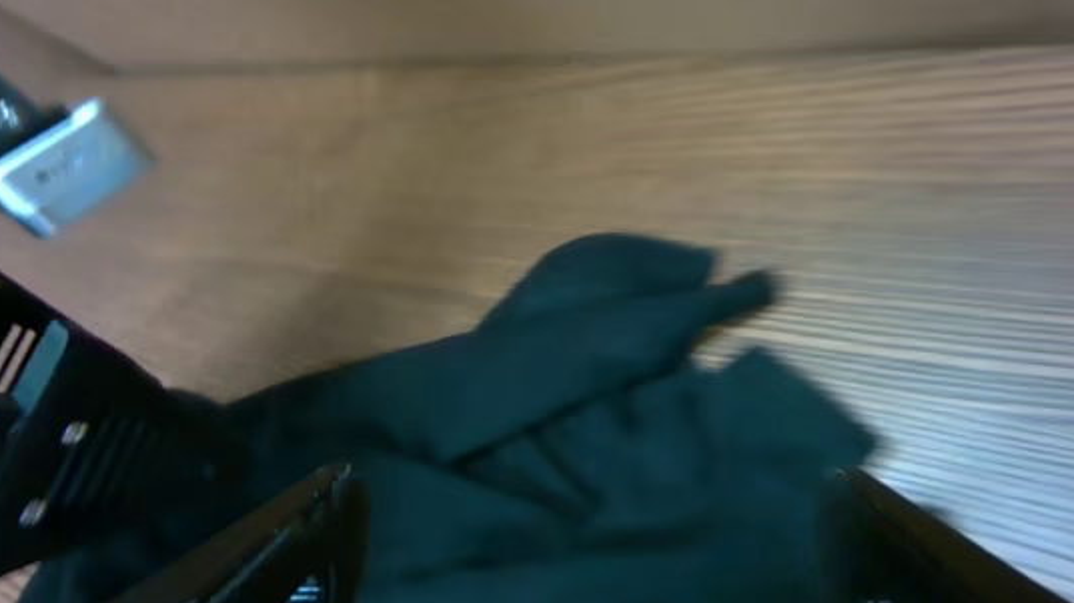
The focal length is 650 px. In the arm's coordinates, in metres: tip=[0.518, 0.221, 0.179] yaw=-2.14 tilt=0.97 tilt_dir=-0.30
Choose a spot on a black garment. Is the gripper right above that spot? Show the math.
Black garment: pixel (592, 475)
Where the gripper would land: (761, 564)
Error right in the picture ≈ -0.068 m
Error up in the picture ≈ 0.036 m
Picture right, in the arm's axes = (cos(yaw), sin(yaw)) = (cos(-2.14), sin(-2.14)) = (-0.539, -0.842)
Picture up, in the arm's axes = (-sin(yaw), cos(yaw)) = (0.842, -0.539)
Move = error right * picture right + error up * picture up = -0.068 * (-0.539, -0.842) + 0.036 * (0.842, -0.539) = (0.067, 0.038) m
Target = tip + move = (0.518, 0.221) + (0.067, 0.038) = (0.585, 0.259) m
Distance to move = sqrt(0.067^2 + 0.038^2) = 0.077 m
Lined up (within 0.02 m)? 0.077 >= 0.02, so no
